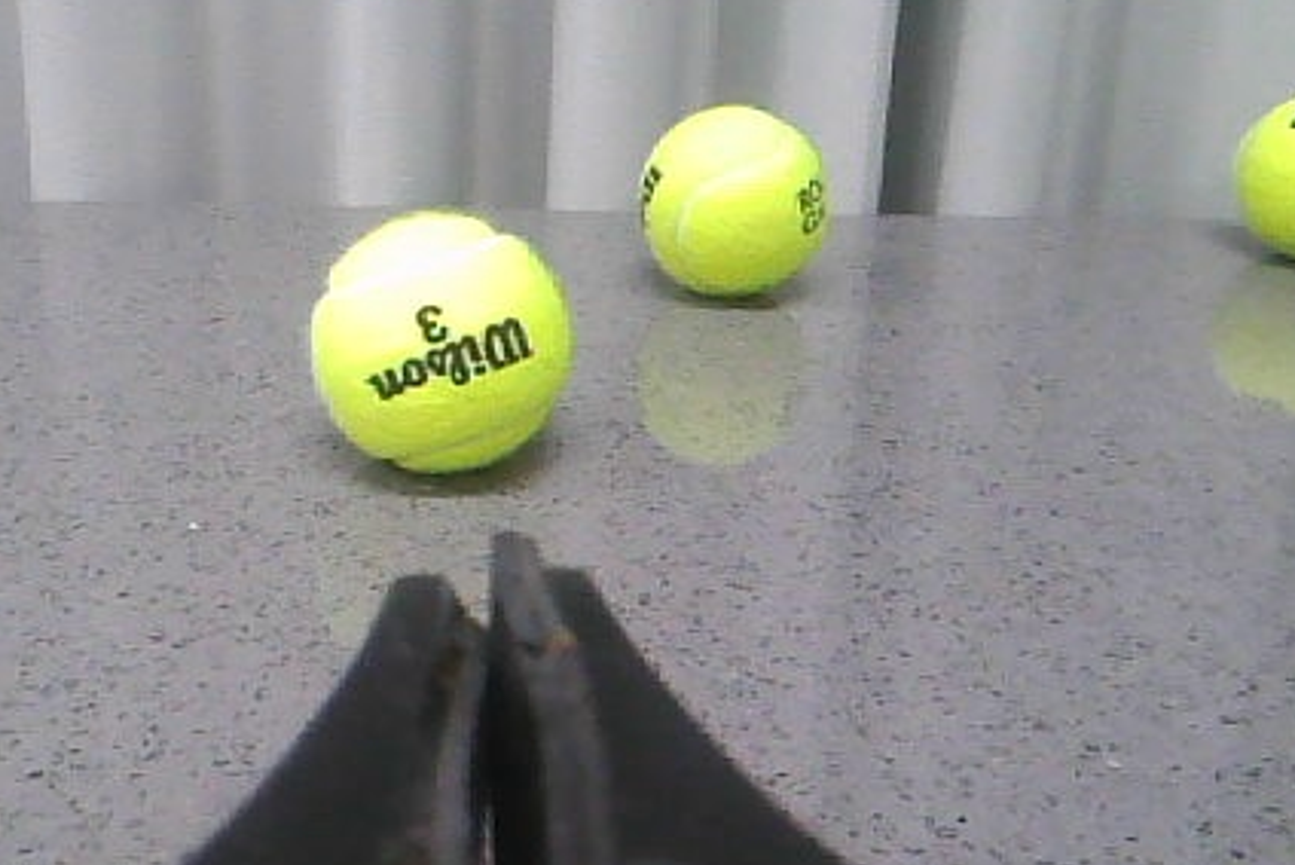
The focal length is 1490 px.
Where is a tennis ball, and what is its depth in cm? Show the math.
Location: (441, 337)
Endpoints: (383, 456), (496, 229)
Size in the image = √((496 - 383)² + (456 - 229)²) = 254 px
True size ≈ 6.5 cm
Depth = focal length × true size / size in the image = 1490 × 6.5 / 254 = 38.1 cm
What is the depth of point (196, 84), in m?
0.676
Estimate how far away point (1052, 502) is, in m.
0.387
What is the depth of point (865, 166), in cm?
66.5
